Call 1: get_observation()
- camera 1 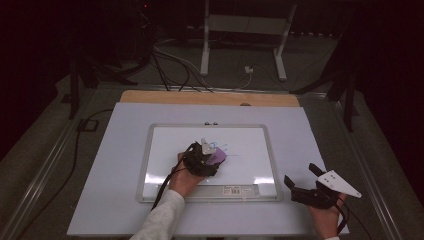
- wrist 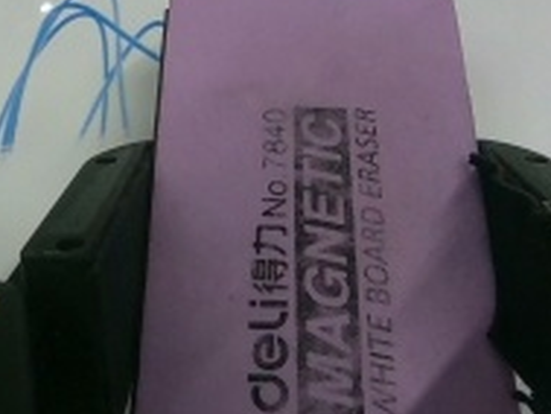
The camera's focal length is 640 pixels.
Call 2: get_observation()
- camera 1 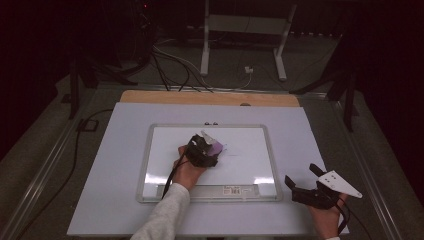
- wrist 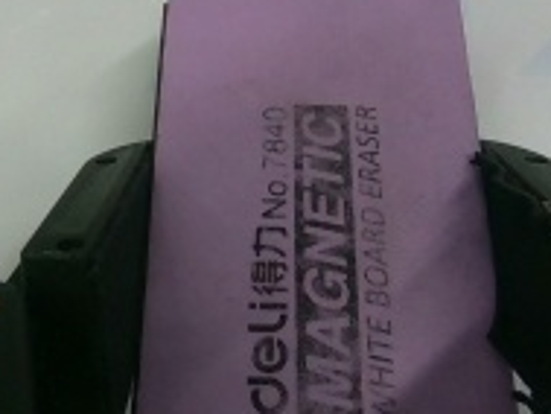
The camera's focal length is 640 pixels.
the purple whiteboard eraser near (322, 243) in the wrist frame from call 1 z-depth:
83 mm
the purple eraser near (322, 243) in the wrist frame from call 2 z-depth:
83 mm
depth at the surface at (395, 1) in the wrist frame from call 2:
97 mm
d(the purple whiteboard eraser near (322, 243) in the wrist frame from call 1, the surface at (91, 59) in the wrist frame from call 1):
81 mm
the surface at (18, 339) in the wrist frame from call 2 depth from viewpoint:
60 mm
